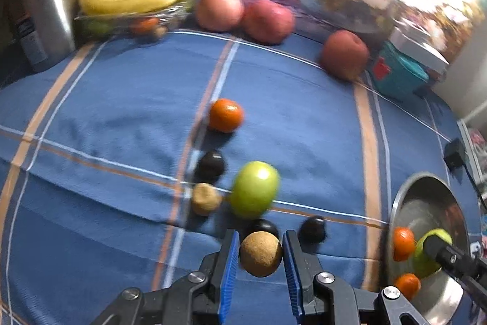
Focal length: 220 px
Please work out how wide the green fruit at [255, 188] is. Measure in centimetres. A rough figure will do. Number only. 3
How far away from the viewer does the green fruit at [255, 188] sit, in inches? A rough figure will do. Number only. 7
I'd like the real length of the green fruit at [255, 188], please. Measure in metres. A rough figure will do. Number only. 0.05
